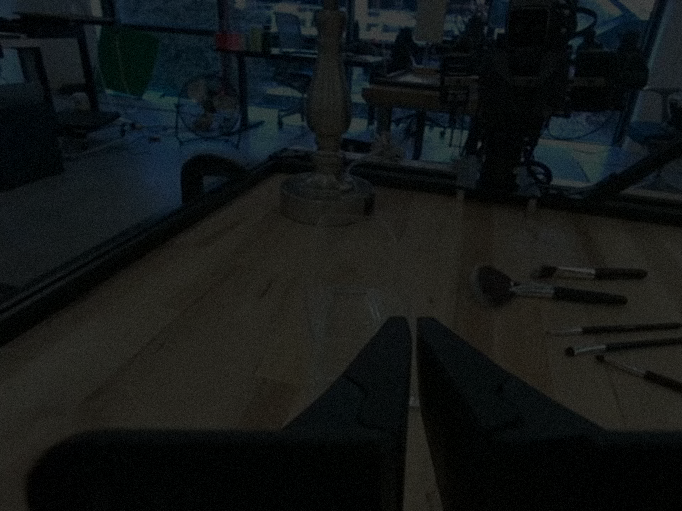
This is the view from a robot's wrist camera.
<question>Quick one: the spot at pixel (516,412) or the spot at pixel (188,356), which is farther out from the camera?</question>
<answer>The spot at pixel (188,356)</answer>
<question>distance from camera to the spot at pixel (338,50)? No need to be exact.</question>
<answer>0.6 metres</answer>
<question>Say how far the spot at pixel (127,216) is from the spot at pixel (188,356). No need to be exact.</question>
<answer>2.7 metres</answer>
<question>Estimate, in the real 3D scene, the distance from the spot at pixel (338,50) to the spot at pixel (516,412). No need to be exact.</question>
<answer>0.6 metres</answer>
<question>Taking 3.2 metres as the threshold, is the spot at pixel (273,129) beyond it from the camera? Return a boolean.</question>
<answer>True</answer>
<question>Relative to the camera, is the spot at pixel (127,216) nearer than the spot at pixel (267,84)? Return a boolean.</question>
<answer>True</answer>
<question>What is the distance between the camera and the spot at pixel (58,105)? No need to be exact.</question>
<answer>4.1 metres</answer>
